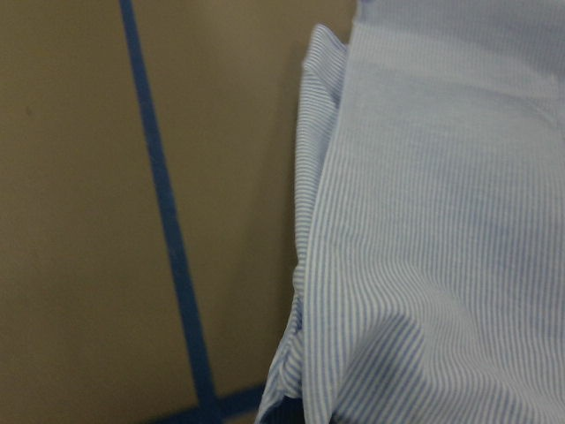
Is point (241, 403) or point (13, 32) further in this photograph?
point (13, 32)

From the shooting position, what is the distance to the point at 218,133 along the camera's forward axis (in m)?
0.248

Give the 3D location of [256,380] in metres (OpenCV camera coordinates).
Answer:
(-0.012, 0.078, 0.192)

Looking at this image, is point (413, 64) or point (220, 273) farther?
point (413, 64)

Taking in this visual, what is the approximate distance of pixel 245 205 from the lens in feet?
0.748

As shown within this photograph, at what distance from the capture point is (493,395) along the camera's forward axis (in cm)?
17.5

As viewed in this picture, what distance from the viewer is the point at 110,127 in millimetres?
250

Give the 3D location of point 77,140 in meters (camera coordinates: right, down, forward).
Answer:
(-0.123, -0.045, 0.246)

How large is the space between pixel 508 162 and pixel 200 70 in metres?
0.197

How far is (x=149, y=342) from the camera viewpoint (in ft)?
0.651

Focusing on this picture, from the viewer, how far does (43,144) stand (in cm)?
24.5

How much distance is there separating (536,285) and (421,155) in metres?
0.091

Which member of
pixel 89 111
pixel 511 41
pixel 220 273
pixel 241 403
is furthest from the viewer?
pixel 511 41

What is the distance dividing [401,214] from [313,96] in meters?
0.093

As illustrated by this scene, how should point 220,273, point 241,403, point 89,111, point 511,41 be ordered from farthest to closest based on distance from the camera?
point 511,41 → point 89,111 → point 220,273 → point 241,403

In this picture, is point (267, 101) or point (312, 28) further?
point (312, 28)

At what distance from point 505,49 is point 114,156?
0.867 ft

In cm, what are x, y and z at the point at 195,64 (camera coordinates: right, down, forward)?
(-5.8, -9.9, 27.2)

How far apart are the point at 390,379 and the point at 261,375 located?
6.1cm

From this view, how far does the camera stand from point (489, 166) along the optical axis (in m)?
0.234

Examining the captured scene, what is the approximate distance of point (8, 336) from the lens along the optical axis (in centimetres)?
19.9

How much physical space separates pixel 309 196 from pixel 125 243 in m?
0.101

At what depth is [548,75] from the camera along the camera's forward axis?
269 millimetres
